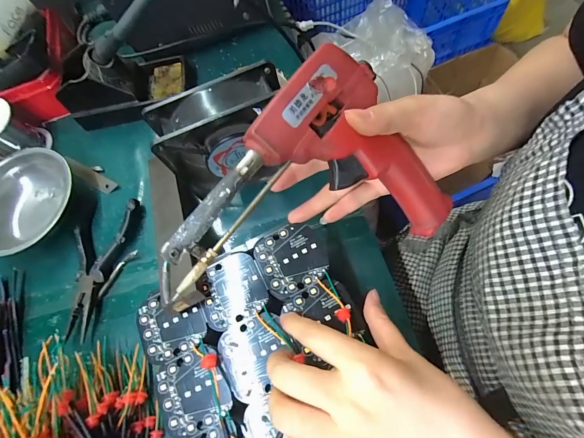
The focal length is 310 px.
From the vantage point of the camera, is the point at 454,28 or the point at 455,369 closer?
the point at 455,369

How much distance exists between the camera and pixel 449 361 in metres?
0.335

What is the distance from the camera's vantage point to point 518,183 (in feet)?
0.712

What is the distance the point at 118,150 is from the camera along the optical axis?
396 millimetres

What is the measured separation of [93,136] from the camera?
409 mm

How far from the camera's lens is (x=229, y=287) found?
0.256 meters

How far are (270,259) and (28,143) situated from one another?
0.364m

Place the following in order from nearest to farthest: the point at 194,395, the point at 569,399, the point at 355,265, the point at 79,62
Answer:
1. the point at 569,399
2. the point at 194,395
3. the point at 355,265
4. the point at 79,62

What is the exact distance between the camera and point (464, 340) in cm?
31.4

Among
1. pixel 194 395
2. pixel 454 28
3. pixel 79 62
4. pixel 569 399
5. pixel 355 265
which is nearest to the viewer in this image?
pixel 569 399

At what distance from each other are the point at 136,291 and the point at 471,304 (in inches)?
13.55

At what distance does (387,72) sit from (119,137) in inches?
17.00

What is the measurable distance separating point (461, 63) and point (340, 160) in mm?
954

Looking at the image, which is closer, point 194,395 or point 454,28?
point 194,395

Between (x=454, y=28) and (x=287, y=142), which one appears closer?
(x=287, y=142)

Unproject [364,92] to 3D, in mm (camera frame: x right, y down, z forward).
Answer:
(47, -82, 203)

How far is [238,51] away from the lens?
42.7 cm

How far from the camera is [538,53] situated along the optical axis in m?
0.293

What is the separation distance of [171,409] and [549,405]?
238 millimetres

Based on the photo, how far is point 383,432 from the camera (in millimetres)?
166

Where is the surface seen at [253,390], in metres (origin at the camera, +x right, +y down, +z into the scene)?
(-0.028, 0.125, 0.228)

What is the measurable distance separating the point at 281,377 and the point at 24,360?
29.8cm

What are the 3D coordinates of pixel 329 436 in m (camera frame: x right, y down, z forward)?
(0.020, 0.118, 0.170)
